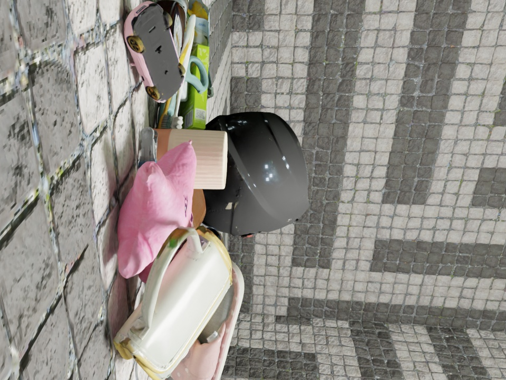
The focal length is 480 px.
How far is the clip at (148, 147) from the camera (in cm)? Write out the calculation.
Opposite edges: (149, 127), (138, 168)
Real size ≈ 5.4 cm
Apparent size = √((149 - 138)² + (168 - 127)²) = 42 px
Distance from the camera = focal length × real size / apparent size = 480 × 5.4 / 42 = 61.7 cm
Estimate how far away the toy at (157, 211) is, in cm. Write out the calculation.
Opposite edges: (190, 142), (124, 277)
Real size ≈ 17.0 cm
Apparent size = √((190 - 124)² + (277 - 142)²) = 150 px
Distance from the camera = focal length × real size / apparent size = 480 × 17.0 / 150 = 54.4 cm
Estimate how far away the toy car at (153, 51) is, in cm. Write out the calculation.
Opposite edges: (138, 5), (173, 94)
Real size ≈ 11.0 cm
Apparent size = √((173 - 138)² + (94 - 5)²) = 96 px
Distance from the camera = focal length × real size / apparent size = 480 × 11.0 / 96 = 55.0 cm
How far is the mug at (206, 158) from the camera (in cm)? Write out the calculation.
Opposite edges: (157, 159), (227, 159)
Real size ≈ 9.7 cm
Apparent size = 227 - 157 = 70 px
Distance from the camera = focal length × real size / apparent size = 480 × 9.7 / 70 = 66.5 cm
